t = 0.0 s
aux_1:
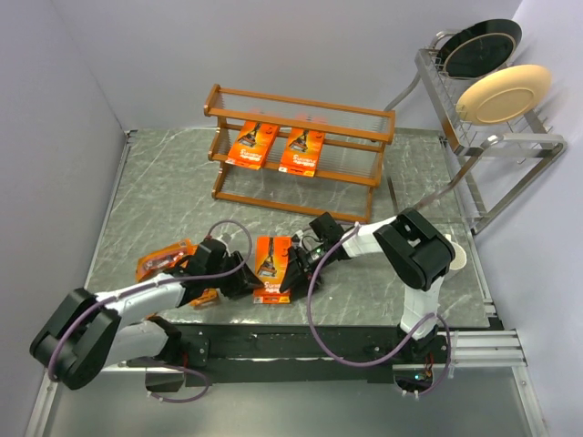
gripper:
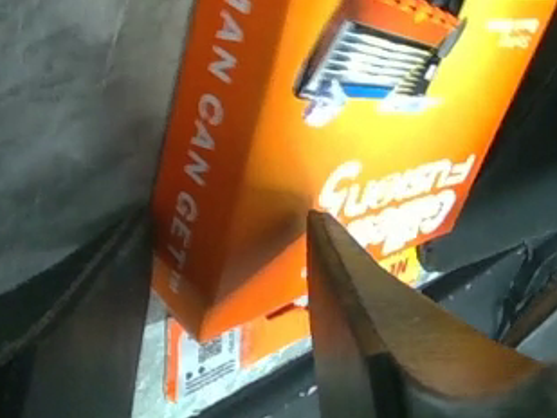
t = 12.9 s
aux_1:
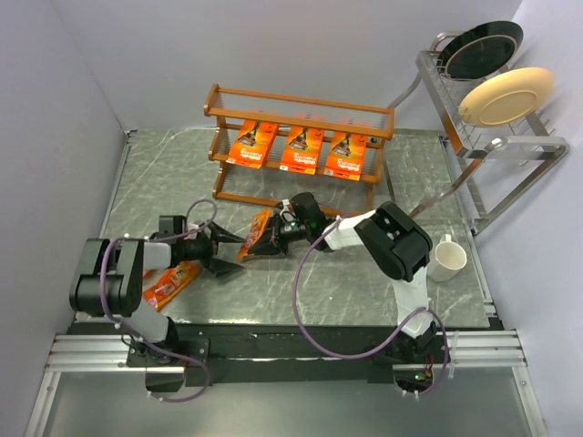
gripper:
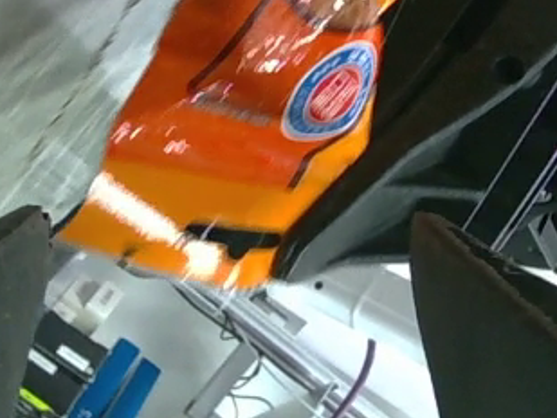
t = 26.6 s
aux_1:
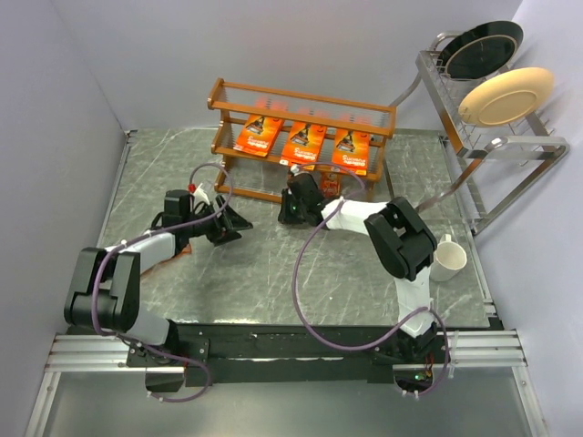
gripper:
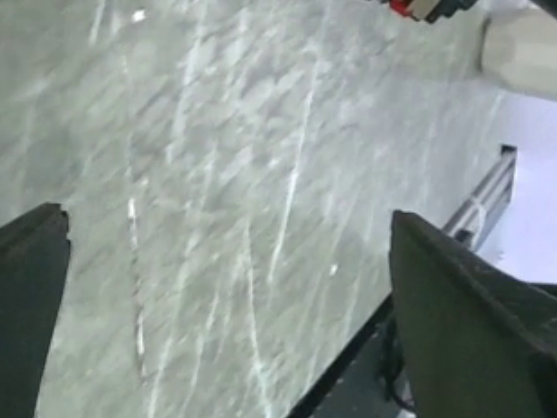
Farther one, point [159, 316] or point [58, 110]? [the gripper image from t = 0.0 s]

Point [159, 316].

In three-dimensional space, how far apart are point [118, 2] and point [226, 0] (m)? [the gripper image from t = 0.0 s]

About 0.019 m.

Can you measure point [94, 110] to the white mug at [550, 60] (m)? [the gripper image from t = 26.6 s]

About 0.466 m.

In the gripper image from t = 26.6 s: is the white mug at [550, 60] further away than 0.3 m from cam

Yep.

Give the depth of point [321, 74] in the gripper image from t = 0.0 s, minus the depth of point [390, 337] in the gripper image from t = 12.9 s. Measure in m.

-0.436 m.

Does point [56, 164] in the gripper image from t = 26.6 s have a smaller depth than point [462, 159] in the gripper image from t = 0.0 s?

Nope.

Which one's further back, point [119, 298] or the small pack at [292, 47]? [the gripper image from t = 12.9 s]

Point [119, 298].

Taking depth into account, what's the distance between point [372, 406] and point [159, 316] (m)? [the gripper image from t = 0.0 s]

About 0.123 m.

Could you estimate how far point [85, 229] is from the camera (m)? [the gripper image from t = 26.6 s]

About 0.238 m.

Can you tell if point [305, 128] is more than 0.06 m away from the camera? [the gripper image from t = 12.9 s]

Yep.

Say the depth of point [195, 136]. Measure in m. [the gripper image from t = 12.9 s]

About 0.130 m.

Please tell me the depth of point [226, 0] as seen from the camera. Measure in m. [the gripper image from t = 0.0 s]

About 0.121 m.

